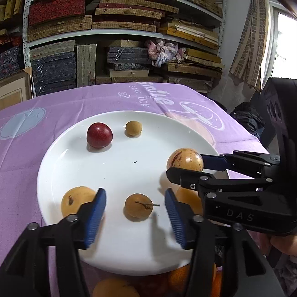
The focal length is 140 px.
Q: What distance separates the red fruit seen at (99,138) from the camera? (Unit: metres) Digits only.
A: 0.201
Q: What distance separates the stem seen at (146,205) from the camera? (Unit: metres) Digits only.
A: 0.129
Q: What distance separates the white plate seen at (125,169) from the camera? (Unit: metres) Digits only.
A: 0.198
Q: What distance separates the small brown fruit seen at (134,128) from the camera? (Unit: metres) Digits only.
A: 0.238
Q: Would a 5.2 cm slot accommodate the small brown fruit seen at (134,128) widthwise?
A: Yep.
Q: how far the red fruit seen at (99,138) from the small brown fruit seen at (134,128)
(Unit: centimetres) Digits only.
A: 6.6
